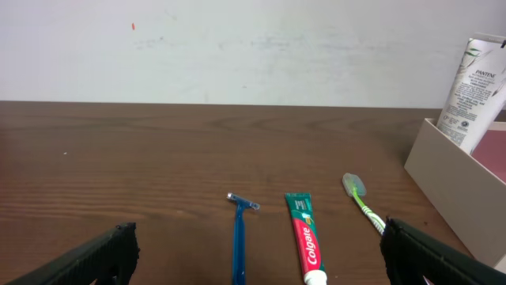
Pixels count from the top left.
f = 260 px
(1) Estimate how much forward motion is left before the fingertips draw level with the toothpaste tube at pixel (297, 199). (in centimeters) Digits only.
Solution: 20.4
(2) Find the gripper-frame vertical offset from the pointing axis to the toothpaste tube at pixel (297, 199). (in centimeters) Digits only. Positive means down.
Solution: 14.5
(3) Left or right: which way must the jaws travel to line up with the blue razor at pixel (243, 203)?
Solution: left
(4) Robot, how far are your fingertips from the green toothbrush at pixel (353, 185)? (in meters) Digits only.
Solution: 0.308
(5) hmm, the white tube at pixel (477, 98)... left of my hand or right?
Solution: right
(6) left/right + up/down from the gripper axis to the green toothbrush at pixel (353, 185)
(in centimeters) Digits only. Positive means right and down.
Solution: 14.3, 14.4
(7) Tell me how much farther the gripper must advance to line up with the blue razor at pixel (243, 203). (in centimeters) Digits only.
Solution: 19.9
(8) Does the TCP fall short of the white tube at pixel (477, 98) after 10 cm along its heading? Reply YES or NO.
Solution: YES
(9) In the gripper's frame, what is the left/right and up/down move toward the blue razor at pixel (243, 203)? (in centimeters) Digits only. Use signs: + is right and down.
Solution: -1.4, 14.8
